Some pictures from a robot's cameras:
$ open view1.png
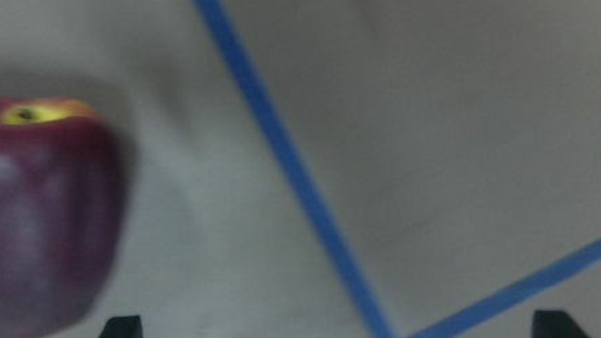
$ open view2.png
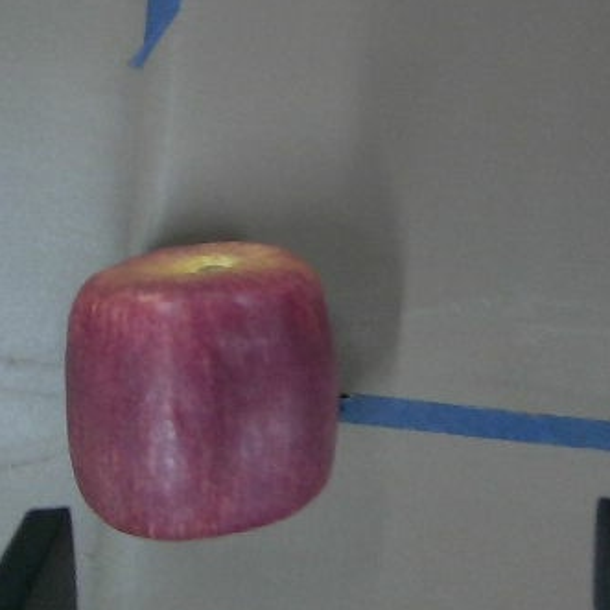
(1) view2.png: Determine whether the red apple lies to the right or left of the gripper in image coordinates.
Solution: Left
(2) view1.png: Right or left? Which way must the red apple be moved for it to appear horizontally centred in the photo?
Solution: Right
